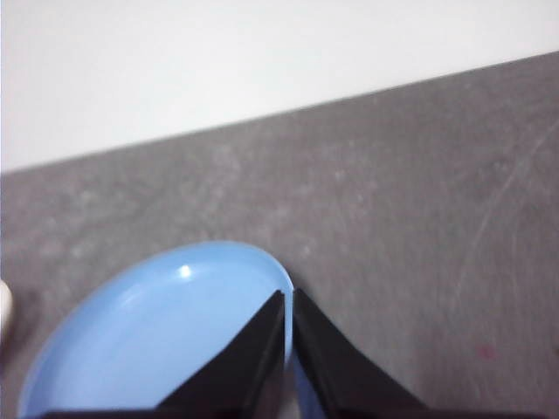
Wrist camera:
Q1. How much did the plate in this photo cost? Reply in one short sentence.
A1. The photo doesn't show what the plate cost, so I can't tell.

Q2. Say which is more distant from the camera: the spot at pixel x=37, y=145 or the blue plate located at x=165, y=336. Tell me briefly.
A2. The spot at pixel x=37, y=145 is more distant.

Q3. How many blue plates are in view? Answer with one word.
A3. One

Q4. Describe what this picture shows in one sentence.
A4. A light blue plate sits on a dark, grayish-brown surface with a pale background behind it, and dark gripper parts show at the bottom edge.

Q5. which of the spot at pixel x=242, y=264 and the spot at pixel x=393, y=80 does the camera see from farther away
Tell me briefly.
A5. The spot at pixel x=393, y=80 lies farther out.

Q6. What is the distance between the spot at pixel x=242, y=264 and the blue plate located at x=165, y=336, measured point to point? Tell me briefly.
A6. That's roughly 8.4 centimetres.

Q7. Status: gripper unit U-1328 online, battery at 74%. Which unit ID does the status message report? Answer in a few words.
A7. Unit U-1328

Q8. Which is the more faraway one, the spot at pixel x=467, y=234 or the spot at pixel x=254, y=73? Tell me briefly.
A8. Farther: the spot at pixel x=254, y=73

